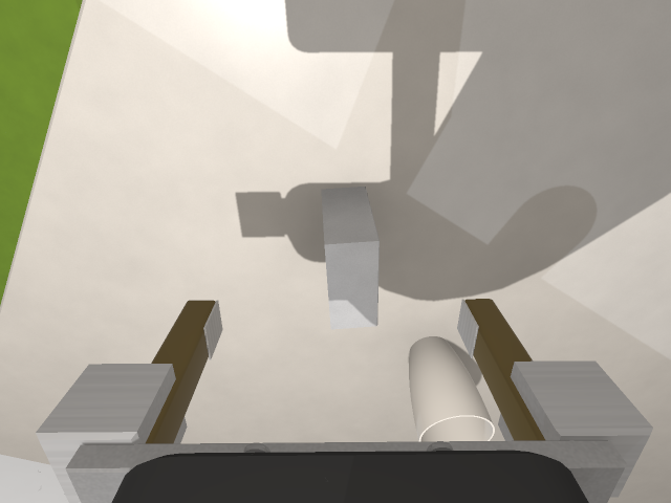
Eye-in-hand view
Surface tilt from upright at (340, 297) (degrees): 90°
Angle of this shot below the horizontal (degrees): 54°
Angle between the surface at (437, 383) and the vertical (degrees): 4°
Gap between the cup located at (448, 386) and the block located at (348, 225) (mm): 90 millimetres
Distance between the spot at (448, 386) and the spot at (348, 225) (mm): 154 millimetres
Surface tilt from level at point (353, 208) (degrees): 90°
